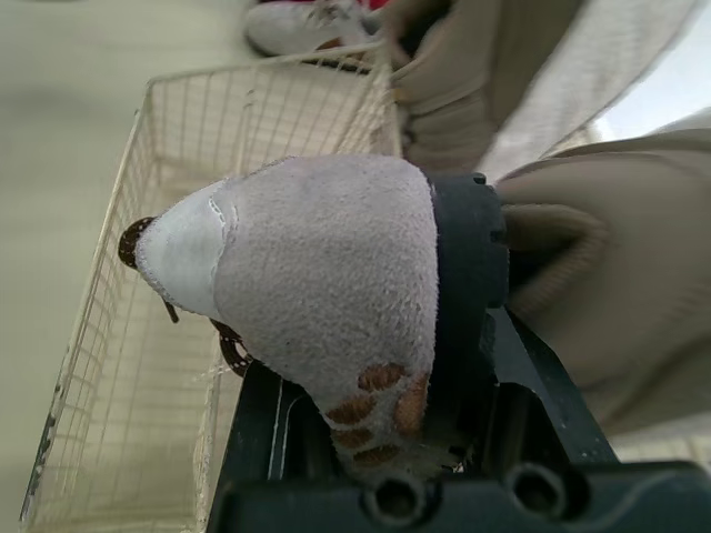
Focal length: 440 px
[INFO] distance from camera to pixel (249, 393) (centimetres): 7
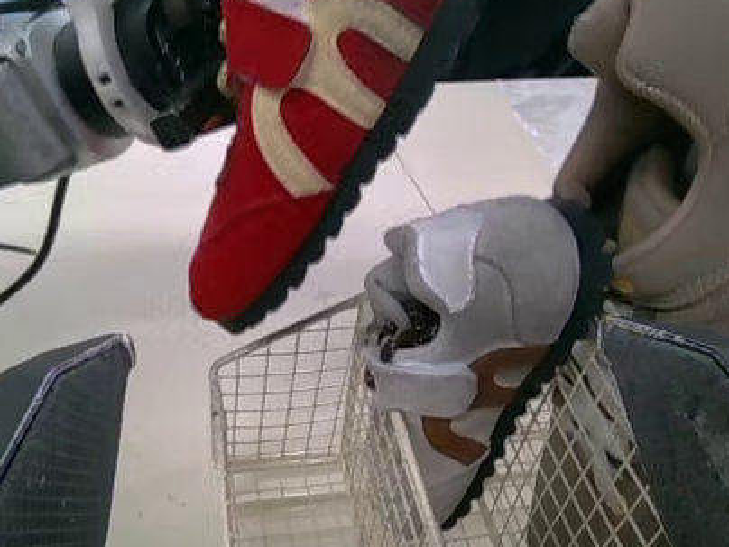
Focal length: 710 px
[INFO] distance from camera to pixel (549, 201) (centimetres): 25
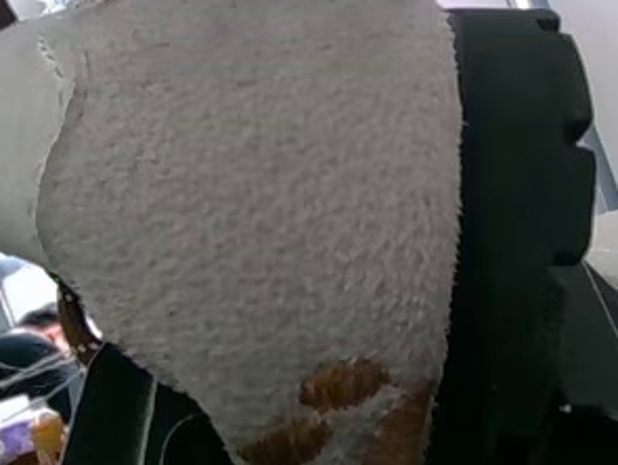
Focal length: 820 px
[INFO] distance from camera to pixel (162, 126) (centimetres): 6
